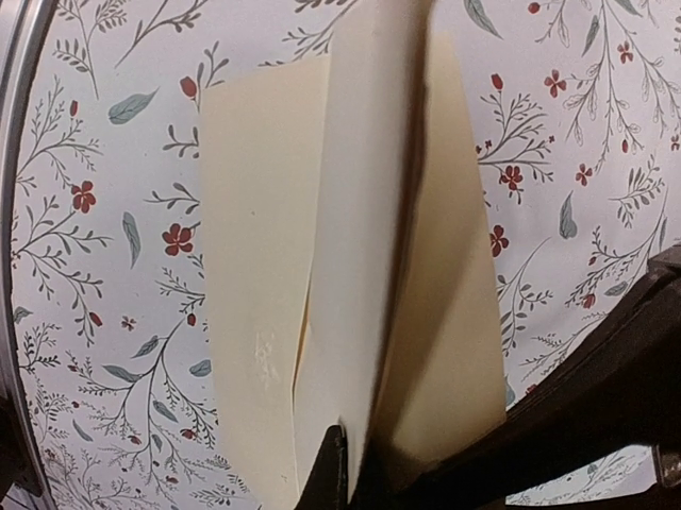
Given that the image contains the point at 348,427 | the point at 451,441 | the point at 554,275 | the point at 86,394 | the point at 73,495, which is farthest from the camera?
the point at 73,495

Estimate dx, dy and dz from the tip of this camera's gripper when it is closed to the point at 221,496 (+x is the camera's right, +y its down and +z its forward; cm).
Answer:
(-11.0, 16.8, 17.1)

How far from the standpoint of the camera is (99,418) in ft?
0.741

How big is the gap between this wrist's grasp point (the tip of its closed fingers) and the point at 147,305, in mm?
151

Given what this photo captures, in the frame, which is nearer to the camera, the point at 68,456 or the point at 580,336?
the point at 580,336

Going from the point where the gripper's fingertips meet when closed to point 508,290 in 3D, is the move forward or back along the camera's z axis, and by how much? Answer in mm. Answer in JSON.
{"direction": "forward", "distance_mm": 103}

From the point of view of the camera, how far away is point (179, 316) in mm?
193

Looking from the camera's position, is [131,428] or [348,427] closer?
[348,427]

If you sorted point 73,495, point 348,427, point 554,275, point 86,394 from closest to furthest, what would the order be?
point 348,427
point 554,275
point 86,394
point 73,495

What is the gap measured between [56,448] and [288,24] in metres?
0.408

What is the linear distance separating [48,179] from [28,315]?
10.8 centimetres

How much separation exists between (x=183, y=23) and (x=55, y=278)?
0.170 m

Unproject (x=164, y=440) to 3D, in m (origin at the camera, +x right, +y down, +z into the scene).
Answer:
(-0.138, 0.146, 0.233)

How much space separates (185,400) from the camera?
21.7cm

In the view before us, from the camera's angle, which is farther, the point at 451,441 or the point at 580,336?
the point at 580,336

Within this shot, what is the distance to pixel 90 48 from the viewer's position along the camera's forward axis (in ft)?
0.443

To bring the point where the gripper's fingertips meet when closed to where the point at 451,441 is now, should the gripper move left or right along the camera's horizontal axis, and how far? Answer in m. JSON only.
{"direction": "right", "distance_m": 0.021}

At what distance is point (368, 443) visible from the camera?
77mm

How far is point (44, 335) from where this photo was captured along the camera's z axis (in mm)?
196

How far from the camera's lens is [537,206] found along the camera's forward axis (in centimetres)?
17.8

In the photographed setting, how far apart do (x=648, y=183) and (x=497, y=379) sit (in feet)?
0.705

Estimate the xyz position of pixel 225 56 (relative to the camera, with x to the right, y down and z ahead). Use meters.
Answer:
(-0.054, -0.090, 0.145)

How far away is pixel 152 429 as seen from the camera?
229 millimetres

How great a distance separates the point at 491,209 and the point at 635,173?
110 mm

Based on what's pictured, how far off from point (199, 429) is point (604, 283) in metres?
0.302

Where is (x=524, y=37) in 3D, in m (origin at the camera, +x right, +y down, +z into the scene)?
(0.092, -0.109, 0.145)

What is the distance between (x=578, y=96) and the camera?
15.6cm
